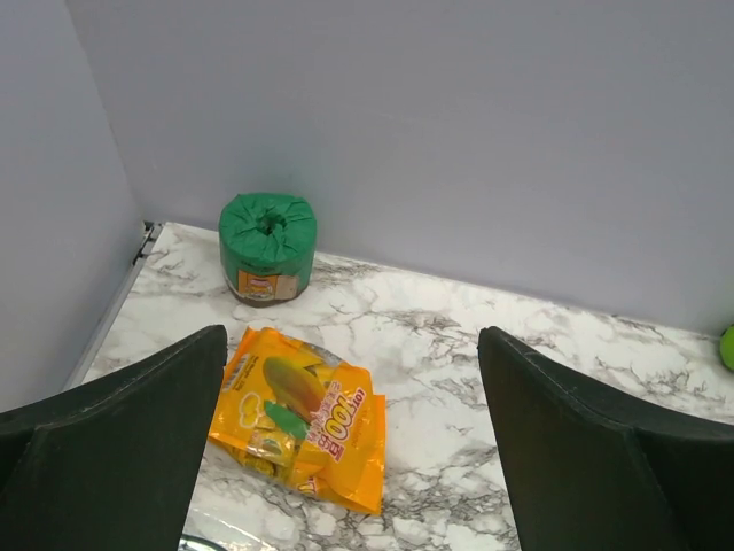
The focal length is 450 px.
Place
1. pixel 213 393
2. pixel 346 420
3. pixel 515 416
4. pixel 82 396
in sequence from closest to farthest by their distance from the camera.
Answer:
pixel 82 396
pixel 515 416
pixel 213 393
pixel 346 420

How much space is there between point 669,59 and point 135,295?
0.627m

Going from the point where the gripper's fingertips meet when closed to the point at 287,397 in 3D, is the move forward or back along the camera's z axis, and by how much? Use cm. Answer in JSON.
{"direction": "forward", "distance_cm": 30.8}

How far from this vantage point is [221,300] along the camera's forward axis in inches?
23.01

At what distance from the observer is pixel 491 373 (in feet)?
0.445

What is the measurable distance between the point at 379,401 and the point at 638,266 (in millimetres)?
404

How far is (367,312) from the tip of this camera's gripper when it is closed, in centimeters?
46.8

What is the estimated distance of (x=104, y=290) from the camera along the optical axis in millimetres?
569

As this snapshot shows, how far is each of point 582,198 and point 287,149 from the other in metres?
0.353

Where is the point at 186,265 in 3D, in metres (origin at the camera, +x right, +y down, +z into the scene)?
(-0.248, -0.021, 0.604)

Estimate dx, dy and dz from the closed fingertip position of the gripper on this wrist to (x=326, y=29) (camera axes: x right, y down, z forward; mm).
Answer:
(-34, -250, 260)

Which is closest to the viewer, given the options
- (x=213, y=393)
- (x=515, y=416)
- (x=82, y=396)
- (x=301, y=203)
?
(x=82, y=396)

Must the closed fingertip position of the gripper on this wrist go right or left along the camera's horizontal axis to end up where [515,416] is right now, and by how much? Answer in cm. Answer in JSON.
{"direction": "right", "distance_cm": 4.3}

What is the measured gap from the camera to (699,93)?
416 millimetres

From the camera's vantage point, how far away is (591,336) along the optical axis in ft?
2.175

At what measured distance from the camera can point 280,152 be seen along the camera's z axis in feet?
1.736

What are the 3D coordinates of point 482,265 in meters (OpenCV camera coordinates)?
(0.162, -0.022, 0.650)

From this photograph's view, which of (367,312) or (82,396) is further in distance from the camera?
(367,312)

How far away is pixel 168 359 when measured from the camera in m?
0.111

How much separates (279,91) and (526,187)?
0.299m

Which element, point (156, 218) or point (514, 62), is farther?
point (156, 218)

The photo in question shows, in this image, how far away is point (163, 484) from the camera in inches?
4.15

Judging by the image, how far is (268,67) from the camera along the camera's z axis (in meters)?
0.445

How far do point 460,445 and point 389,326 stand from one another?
0.175 metres

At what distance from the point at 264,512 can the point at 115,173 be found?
43.3cm

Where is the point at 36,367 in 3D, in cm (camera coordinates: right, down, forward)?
(-34.4, 8.9, 45.7)

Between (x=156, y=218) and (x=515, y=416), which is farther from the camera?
(x=156, y=218)
